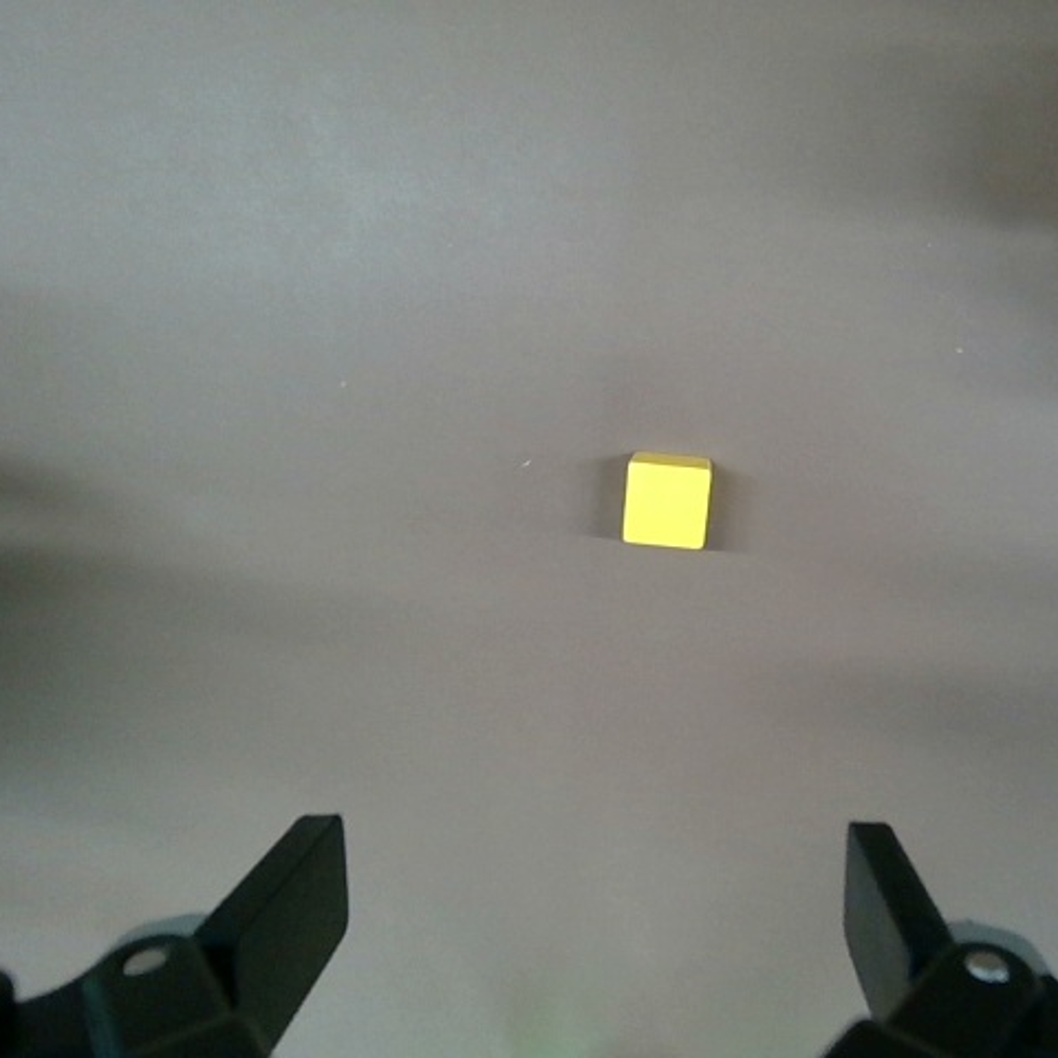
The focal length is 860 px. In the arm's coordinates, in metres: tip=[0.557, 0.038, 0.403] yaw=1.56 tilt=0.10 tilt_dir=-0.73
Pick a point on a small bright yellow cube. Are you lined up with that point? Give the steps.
Small bright yellow cube: at (666, 486)
Spot straight below the gripper: (677, 515)
Error right in the picture ≈ -0.006 m
Error up in the picture ≈ 0.018 m
Picture right, in the arm's axes = (cos(yaw), sin(yaw)) = (cos(1.56), sin(1.56)) = (0.011, 1.000)
Picture up, in the arm's axes = (-sin(yaw), cos(yaw)) = (-1.000, 0.011)
Move = error right · picture right + error up · picture up = -0.006 · (0.011, 1.000) + 0.018 · (-1.000, 0.011) = (-0.018, -0.006) m
Target = tip + move = (0.557, 0.038) + (-0.018, -0.006) = (0.539, 0.032) m
Distance to move = √((-0.018)² + (-0.006)²) = 0.019 m
Lined up (within 0.02 m)? 0.019 < 0.02, so yes
